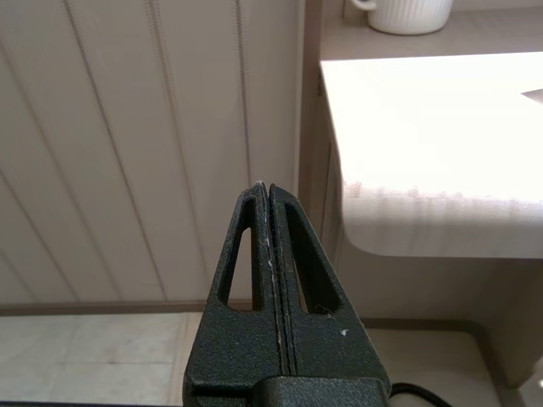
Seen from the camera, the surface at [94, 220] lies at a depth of 0.86 meters.
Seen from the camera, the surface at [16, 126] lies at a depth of 0.67 meters.
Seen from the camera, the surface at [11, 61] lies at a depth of 0.58 meters.
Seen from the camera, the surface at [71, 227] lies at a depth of 0.88 meters.
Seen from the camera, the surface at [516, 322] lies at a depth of 0.93 meters.
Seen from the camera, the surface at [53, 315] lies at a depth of 1.16 meters.
